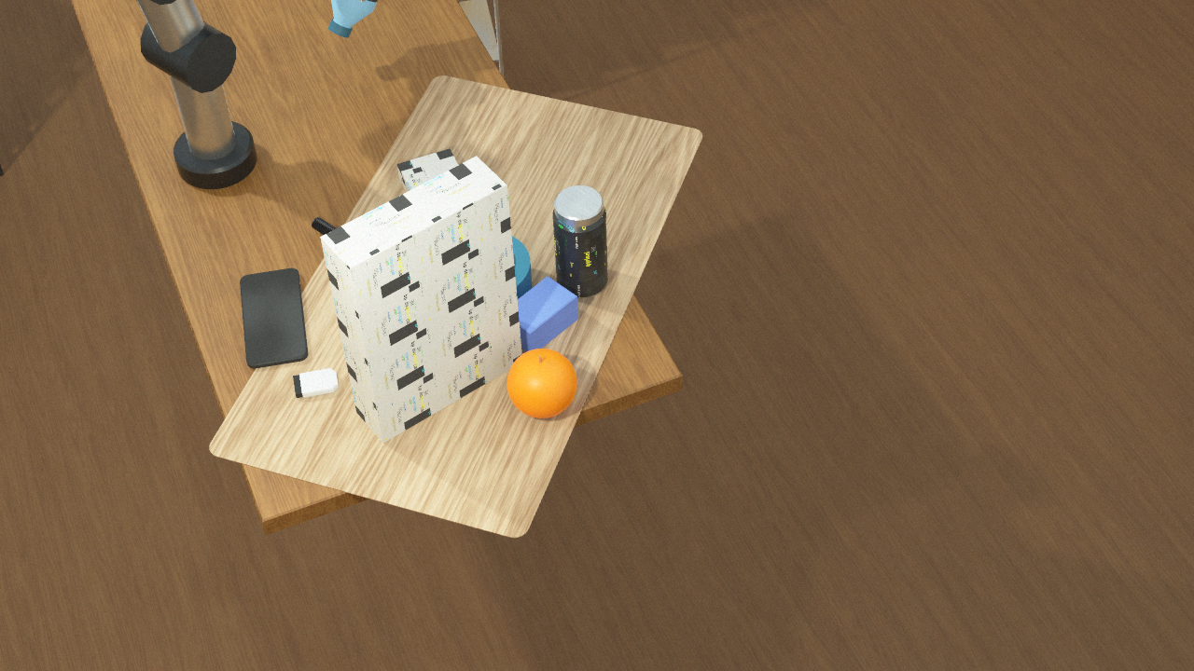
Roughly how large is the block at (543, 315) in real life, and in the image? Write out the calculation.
Actual size ≈ 6.0 cm
Endpoints: (526, 293), (558, 334)
Size in pixels = sqrt((558 - 526)^2 + (334 - 293)^2) = 52 px
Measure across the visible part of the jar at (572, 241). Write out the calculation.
Actual size ≈ 6.1 cm
Endpoints: (554, 242), (607, 240)
Size in pixels = sqrt((607 - 554)^2 + (242 - 240)^2) = 53 px
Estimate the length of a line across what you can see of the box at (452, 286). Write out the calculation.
Actual size ≈ 20.8 cm
Endpoints: (342, 344), (513, 255)
Size in pixels = sqrt((513 - 342)^2 + (344 - 255)^2) = 193 px
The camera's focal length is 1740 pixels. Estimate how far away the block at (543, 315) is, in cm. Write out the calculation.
Depth = focal length * actual size / size in pixels = 1740 * 6.0 / 52 = 200.8 cm
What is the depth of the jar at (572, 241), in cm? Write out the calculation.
Depth = focal length * actual size / size in pixels = 1740 * 6.1 / 53 = 200.3 cm
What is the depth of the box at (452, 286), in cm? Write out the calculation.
Depth = focal length * actual size / size in pixels = 1740 * 20.8 / 193 = 187.5 cm
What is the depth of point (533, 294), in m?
2.044
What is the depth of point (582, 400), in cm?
199.1
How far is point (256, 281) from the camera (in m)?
2.114
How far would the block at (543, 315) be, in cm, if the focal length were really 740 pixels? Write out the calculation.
Depth = focal length * actual size / size in pixels = 740 * 6.0 / 52 = 85.4 cm
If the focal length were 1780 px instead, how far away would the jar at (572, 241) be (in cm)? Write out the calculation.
Depth = focal length * actual size / size in pixels = 1780 * 6.1 / 53 = 204.9 cm
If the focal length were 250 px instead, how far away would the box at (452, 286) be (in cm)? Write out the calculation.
Depth = focal length * actual size / size in pixels = 250 * 20.8 / 193 = 26.9 cm
